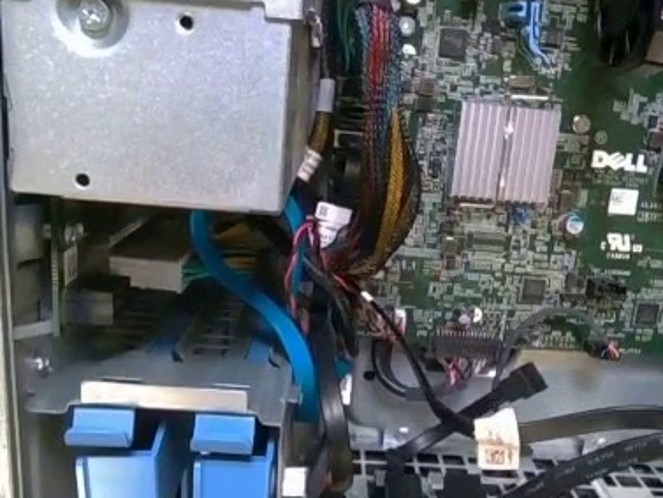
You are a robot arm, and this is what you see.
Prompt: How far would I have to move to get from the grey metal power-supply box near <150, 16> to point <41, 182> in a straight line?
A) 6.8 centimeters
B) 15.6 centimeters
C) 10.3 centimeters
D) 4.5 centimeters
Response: D

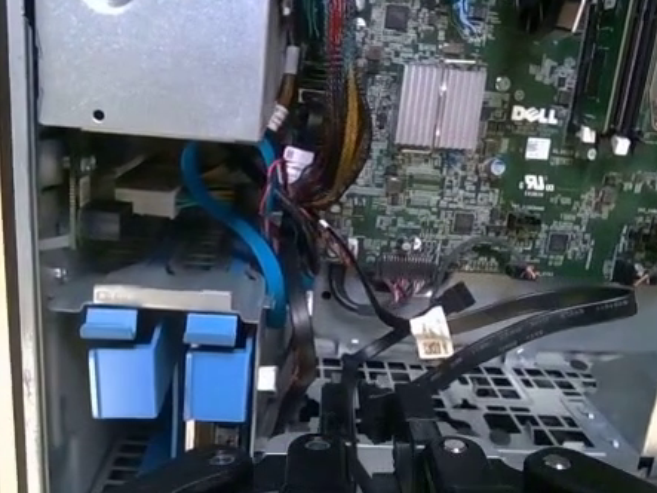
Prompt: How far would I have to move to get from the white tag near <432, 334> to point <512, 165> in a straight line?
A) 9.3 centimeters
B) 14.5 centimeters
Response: B

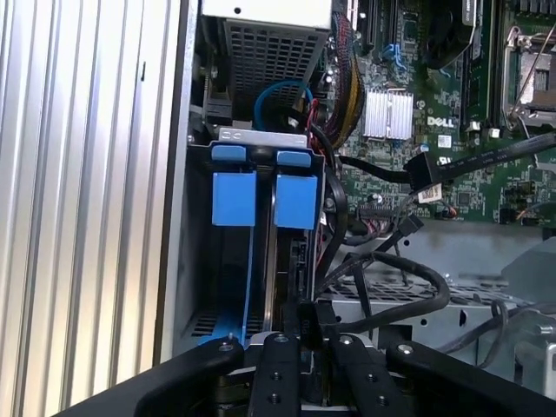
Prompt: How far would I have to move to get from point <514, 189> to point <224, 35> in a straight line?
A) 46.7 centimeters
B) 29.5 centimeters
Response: B

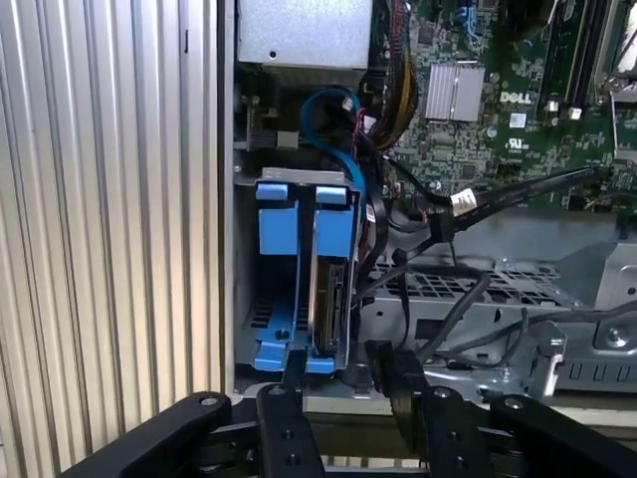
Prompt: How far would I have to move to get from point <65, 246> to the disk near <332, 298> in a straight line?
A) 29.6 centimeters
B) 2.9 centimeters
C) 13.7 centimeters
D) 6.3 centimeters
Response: A

